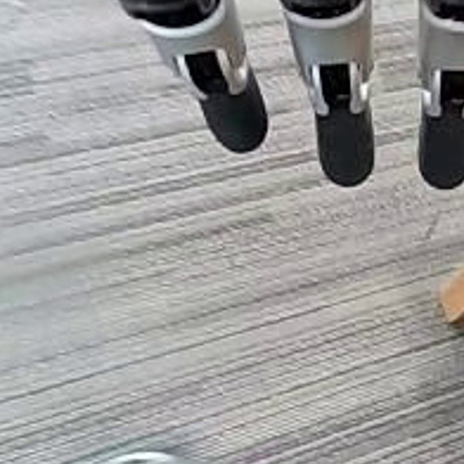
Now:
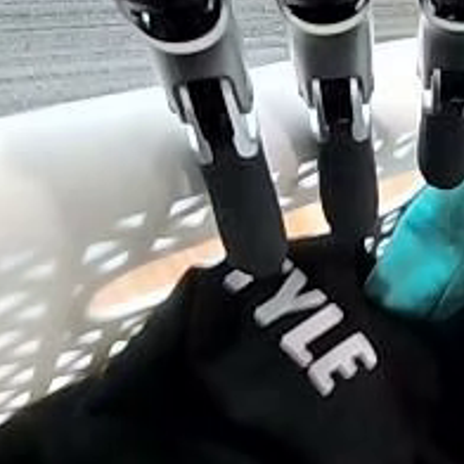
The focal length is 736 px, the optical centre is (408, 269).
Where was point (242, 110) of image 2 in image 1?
moved
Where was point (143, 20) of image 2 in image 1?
on the gripper
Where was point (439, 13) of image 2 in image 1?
on the gripper
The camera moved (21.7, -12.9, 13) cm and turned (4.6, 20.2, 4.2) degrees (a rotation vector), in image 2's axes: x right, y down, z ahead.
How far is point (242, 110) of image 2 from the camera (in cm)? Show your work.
In image 1: it moved, so can't triangulate
Depth: about 13.8 cm
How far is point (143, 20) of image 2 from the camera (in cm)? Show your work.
In image 1: it moves with the camera, so can't triangulate
Depth: about 11.1 cm
